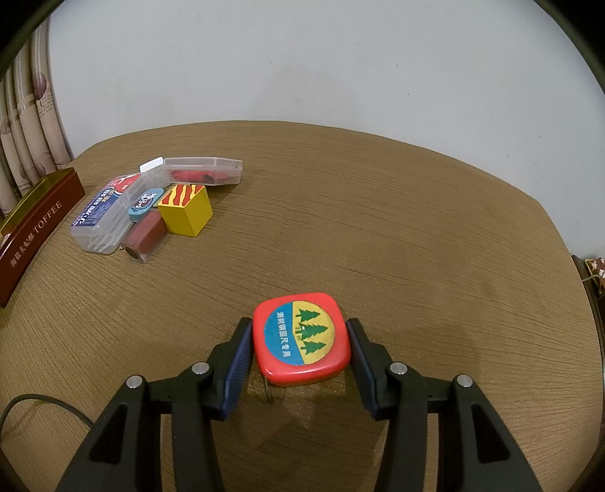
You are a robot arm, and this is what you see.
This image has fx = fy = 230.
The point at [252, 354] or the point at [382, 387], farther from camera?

The point at [252, 354].

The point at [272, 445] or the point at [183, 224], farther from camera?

The point at [183, 224].

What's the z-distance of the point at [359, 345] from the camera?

~0.091 metres.

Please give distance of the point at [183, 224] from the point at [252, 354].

~0.123 metres.

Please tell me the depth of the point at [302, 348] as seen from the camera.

~0.096 metres.

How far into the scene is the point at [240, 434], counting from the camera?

~0.087 metres.

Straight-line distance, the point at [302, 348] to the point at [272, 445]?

~0.056 metres.

